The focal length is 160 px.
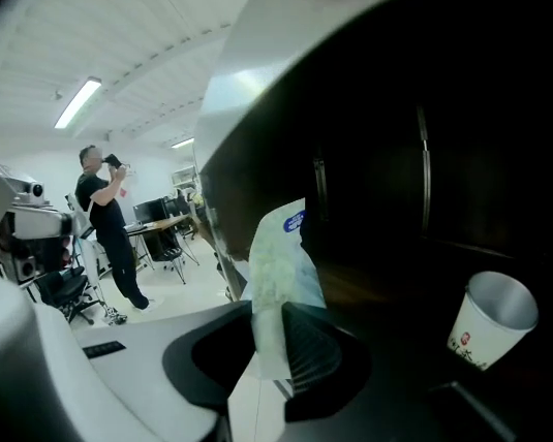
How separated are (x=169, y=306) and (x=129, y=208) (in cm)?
257.6

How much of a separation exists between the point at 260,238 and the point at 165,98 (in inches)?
134.51

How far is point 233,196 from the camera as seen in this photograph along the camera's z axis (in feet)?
1.309

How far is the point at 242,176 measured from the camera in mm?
407

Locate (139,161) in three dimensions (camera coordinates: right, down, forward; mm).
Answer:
(-3106, -1353, 2710)

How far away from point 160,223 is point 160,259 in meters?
0.895

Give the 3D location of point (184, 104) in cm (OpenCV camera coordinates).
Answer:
(-178.0, -226.9, 234.7)

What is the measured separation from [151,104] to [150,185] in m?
1.801

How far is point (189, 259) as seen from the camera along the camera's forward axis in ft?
7.292

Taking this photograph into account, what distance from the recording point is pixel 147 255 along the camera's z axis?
2.264 metres

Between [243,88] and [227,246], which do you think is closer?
[243,88]

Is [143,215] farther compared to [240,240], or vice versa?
[143,215]

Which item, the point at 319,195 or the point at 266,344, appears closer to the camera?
the point at 266,344

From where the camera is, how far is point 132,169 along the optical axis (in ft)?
8.475

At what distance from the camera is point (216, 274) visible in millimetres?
1784

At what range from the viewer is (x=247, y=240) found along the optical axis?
1.440ft

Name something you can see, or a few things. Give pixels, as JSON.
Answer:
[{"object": "person", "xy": [109, 227]}, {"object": "packet", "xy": [278, 262]}, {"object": "white paper cup", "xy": [492, 320]}]

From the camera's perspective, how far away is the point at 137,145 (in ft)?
8.675
